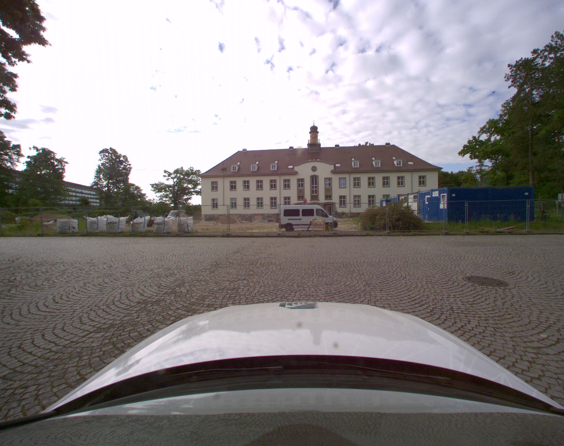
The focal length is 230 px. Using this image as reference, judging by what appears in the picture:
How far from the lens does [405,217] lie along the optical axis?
49.8 ft

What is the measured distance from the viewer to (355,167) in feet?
157

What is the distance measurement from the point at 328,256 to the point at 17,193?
96.7 meters

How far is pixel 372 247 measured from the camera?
30.1ft

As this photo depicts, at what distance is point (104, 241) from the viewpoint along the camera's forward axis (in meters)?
13.8

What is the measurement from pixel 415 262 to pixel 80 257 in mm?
11301

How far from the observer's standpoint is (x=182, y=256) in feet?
28.1

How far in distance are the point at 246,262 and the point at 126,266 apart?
11.6ft

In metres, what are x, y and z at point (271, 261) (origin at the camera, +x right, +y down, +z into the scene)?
(-0.31, 1.16, 7.25)

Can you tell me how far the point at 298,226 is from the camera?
69.0ft

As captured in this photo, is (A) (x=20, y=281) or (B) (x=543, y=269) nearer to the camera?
(B) (x=543, y=269)

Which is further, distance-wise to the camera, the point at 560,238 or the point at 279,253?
the point at 560,238

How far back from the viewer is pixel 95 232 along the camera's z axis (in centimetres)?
1841

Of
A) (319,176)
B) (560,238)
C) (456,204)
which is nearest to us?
(560,238)

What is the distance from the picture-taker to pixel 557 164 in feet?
80.0

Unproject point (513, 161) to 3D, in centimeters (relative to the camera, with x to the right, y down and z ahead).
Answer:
(3526, -927, 3308)

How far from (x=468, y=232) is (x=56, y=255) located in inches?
814

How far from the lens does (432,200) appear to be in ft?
60.7

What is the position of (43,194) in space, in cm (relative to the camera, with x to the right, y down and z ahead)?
(-6671, -800, 6904)

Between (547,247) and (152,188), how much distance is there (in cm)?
8979

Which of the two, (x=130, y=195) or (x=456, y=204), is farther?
(x=130, y=195)

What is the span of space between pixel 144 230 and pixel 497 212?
2633cm

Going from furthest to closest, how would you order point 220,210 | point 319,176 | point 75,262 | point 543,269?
point 220,210
point 319,176
point 75,262
point 543,269
